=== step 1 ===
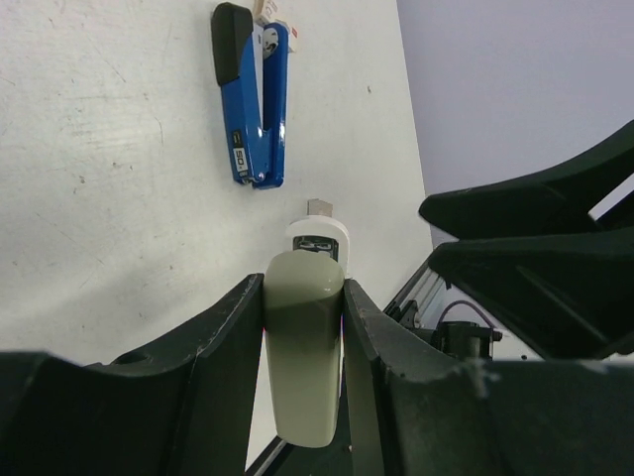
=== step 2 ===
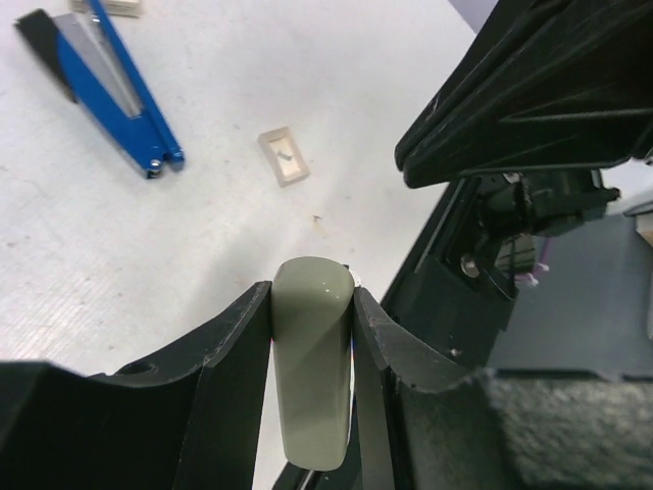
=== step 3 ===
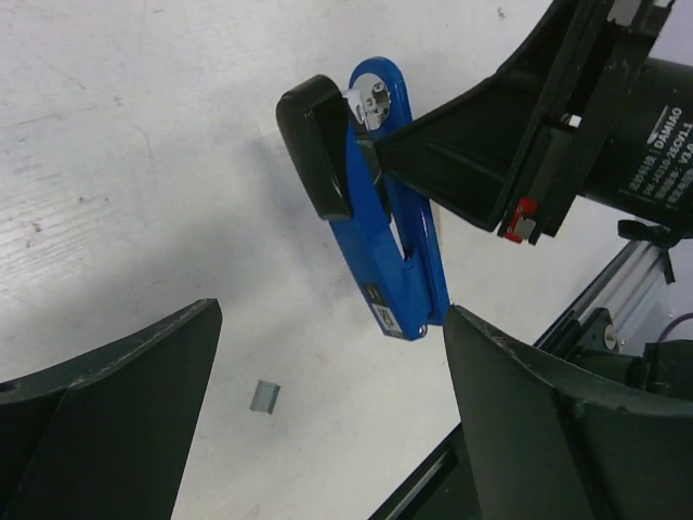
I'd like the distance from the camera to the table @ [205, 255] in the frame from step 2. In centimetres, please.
around 34.4 centimetres
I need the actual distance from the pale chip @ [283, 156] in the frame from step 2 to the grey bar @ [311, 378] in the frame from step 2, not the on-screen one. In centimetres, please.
around 27.6 centimetres
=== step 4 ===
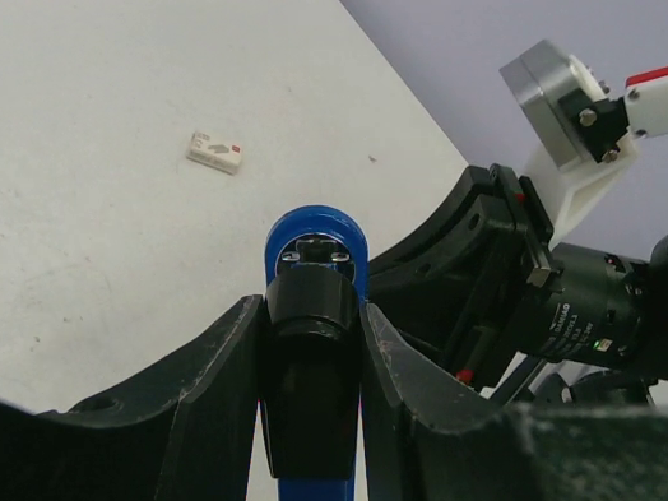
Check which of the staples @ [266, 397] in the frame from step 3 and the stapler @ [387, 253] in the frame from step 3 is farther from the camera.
the staples
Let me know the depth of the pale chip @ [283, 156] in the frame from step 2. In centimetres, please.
around 38.6 centimetres
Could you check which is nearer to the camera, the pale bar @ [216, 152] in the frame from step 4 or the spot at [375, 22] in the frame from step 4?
the pale bar @ [216, 152] in the frame from step 4
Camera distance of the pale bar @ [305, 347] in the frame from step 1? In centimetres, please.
around 14.3 centimetres
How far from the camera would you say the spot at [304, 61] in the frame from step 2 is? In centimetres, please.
around 43.4 centimetres
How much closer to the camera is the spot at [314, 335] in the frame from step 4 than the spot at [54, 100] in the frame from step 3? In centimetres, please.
9.8 centimetres
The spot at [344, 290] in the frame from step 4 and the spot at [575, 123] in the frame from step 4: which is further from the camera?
the spot at [575, 123] in the frame from step 4
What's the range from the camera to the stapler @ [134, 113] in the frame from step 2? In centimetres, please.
around 31.6 centimetres
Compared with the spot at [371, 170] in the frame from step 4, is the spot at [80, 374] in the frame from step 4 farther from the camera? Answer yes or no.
no
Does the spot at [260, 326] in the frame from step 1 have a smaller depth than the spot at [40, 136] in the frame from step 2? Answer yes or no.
yes
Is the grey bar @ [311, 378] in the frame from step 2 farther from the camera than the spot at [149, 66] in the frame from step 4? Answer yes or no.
no
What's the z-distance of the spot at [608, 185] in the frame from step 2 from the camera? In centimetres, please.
around 37.5 centimetres
